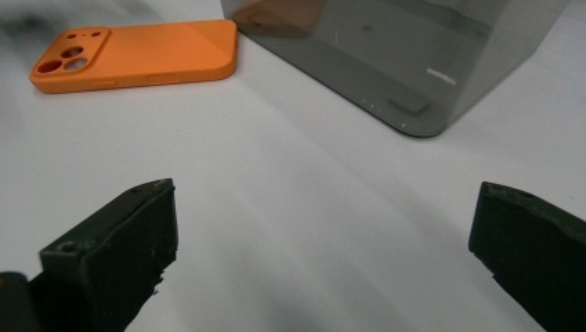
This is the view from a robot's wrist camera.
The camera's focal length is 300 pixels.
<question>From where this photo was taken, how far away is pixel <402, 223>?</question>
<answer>14.8 cm.</answer>
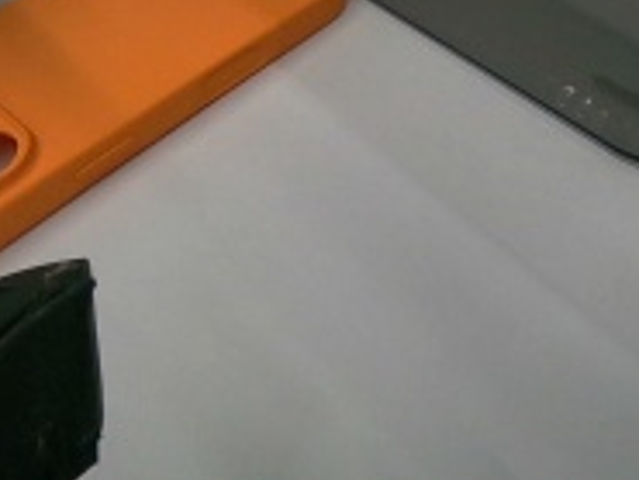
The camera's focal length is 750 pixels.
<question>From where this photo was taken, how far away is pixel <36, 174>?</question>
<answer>18.6 cm.</answer>
